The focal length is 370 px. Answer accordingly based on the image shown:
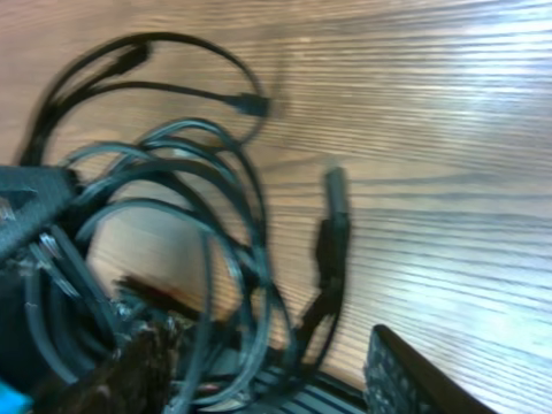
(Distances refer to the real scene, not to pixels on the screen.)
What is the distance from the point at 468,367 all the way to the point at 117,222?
0.427m

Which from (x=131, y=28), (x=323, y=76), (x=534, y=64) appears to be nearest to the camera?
(x=534, y=64)

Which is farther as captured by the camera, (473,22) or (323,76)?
(323,76)

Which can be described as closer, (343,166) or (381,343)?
(381,343)

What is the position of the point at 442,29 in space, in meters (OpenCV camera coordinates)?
(0.093, -0.099, 0.206)

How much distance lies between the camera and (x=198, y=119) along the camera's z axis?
1.114 feet

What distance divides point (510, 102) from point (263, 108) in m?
0.167

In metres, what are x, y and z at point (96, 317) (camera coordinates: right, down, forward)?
(-0.078, 0.048, 0.160)

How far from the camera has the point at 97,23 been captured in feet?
1.277

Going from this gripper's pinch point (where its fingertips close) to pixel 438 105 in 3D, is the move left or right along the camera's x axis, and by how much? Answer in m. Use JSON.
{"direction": "right", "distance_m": 0.096}

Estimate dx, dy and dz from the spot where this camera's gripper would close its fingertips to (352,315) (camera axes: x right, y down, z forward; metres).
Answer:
(0.063, 0.054, 0.210)

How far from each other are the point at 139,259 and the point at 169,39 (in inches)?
11.03

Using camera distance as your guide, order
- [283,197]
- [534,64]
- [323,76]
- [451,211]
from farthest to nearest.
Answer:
[283,197] > [323,76] > [451,211] > [534,64]

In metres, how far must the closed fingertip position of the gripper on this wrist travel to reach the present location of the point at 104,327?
0.100

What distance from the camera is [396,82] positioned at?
229mm

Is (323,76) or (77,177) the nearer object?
(77,177)

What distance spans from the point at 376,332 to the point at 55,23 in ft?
1.693

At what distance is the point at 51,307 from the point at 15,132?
1.929ft

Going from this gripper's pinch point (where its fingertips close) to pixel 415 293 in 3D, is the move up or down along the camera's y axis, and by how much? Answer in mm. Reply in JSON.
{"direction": "down", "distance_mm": 28}

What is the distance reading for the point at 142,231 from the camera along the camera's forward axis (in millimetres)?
462

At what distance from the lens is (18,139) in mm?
610

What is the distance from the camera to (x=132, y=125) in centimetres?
40.6

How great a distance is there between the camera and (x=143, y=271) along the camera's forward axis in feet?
1.618

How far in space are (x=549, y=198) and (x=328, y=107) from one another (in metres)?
0.143

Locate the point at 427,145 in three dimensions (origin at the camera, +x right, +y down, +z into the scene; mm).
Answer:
(94, -38, 230)

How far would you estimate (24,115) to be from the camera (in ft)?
1.868

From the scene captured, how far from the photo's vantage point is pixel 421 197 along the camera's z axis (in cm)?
24.2
